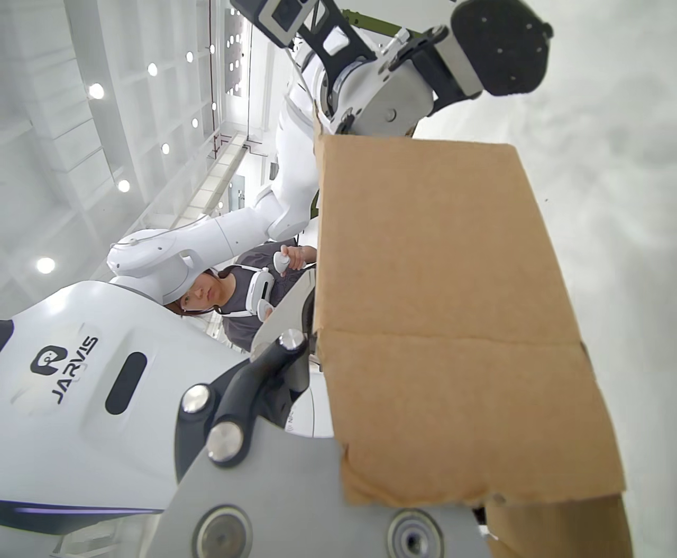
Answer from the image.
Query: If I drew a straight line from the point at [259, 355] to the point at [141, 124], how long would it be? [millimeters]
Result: 6299 mm
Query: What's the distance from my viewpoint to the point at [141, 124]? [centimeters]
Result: 455.0 cm
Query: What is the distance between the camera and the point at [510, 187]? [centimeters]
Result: 9.1 cm
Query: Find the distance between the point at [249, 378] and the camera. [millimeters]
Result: 71 mm
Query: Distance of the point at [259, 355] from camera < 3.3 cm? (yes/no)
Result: No
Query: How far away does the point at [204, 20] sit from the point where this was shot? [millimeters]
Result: 5338 mm
